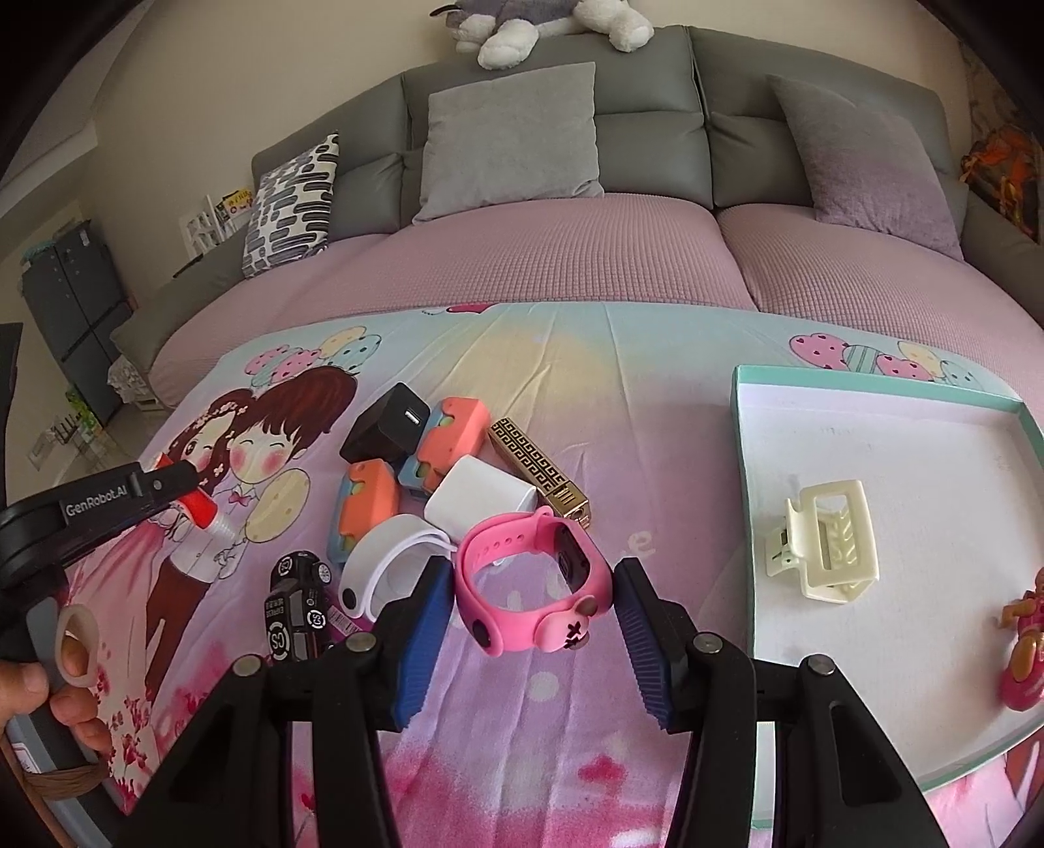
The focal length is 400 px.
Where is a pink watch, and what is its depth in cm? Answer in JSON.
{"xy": [560, 625], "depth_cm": 10.1}
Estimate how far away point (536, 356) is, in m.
0.30
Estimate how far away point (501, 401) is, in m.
0.27
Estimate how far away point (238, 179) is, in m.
1.11
